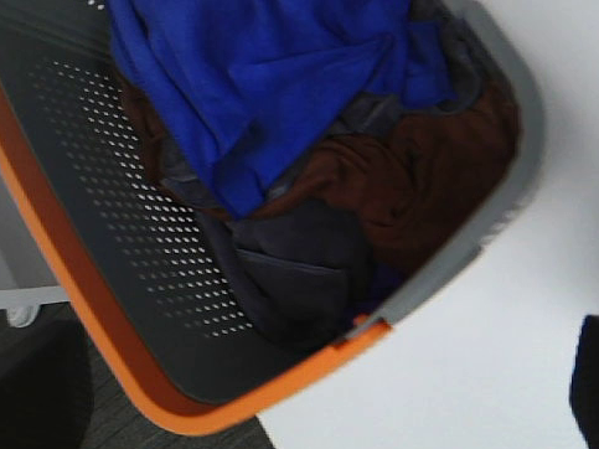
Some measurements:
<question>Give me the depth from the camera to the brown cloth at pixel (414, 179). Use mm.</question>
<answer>around 429 mm</answer>
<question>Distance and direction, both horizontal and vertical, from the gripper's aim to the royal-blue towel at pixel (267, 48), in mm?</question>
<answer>left by 43 mm, then up by 16 mm</answer>
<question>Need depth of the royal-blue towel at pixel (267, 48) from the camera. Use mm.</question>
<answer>around 460 mm</answer>
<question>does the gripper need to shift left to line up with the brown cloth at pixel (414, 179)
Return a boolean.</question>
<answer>false</answer>
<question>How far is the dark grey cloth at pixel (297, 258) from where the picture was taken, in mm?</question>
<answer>around 427 mm</answer>
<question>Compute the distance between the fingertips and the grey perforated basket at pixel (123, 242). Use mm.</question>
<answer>around 317 mm</answer>
